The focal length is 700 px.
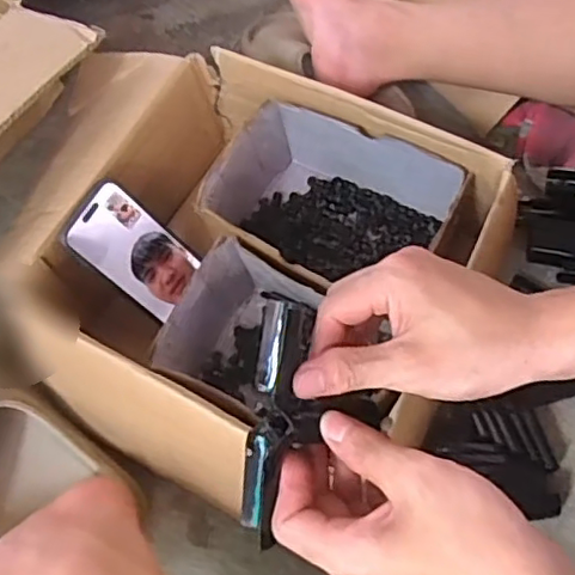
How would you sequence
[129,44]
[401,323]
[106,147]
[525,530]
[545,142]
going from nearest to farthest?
[525,530] < [401,323] < [106,147] < [545,142] < [129,44]

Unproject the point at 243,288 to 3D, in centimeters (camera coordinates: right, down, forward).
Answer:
(-4.1, -0.1, 67.4)

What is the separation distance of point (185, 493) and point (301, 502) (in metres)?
0.267

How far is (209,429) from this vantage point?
1.675ft

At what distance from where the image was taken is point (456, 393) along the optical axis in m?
0.361

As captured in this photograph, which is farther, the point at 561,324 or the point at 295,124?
the point at 295,124

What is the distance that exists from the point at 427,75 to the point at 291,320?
40.0cm

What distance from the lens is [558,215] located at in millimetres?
660

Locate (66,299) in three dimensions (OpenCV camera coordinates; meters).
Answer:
(-0.185, 0.008, 0.609)

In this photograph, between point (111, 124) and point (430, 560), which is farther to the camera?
point (111, 124)

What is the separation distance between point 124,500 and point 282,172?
350mm

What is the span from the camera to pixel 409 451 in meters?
0.347

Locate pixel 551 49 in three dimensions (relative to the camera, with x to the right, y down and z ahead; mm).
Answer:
(234, -210, 582)

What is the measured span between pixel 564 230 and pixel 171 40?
0.537 m

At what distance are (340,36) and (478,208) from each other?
0.233 metres

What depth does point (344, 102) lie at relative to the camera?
0.619m

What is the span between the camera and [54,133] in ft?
2.672

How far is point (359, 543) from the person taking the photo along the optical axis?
13.46 inches

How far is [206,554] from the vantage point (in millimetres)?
596

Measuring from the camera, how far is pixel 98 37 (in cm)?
65.2

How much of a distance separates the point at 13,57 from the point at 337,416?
499mm

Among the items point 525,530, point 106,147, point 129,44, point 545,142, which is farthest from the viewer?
point 129,44

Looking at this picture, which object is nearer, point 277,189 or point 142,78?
point 142,78
